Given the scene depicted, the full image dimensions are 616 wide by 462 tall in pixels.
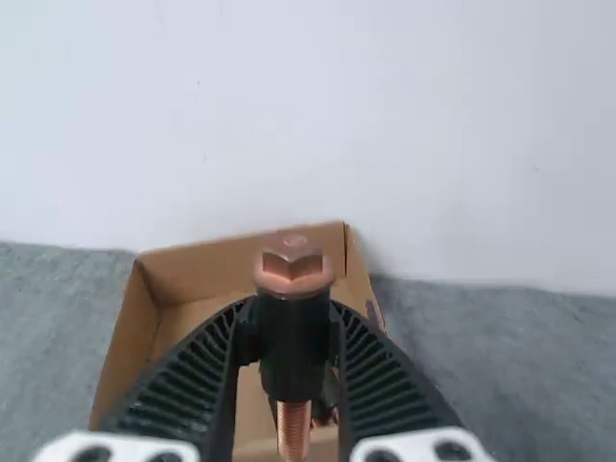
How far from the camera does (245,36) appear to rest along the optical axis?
12.39 inches

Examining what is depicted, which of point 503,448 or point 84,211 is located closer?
point 503,448

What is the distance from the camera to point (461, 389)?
13.27 inches

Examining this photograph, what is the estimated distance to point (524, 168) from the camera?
34.3 centimetres

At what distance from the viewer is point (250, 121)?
35.5 centimetres

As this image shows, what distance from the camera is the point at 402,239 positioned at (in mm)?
407

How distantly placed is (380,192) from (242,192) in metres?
0.13

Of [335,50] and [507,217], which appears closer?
[335,50]

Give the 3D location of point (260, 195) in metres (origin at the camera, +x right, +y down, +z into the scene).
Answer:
(-0.053, -0.033, 0.403)

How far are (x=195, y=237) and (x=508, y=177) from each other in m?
0.30

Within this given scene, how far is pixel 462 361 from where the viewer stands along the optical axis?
14.00 inches

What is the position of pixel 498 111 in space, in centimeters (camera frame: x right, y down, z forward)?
(13.2, -8.8, 31.8)

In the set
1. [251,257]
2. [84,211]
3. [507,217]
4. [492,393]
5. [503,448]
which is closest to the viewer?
[503,448]

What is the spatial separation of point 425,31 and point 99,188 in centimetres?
33.1

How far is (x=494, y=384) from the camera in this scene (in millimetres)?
339

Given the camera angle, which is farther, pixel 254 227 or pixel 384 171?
pixel 254 227

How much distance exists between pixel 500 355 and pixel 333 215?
184mm

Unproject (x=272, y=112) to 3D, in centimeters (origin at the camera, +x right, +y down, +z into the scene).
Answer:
(-3.6, -9.5, 34.7)

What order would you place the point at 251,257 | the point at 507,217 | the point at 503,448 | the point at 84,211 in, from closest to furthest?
the point at 503,448 → the point at 507,217 → the point at 251,257 → the point at 84,211

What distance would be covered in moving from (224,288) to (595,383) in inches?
12.64

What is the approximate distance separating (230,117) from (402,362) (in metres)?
0.30

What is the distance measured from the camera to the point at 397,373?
95 mm

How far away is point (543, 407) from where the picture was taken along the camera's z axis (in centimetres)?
32.3
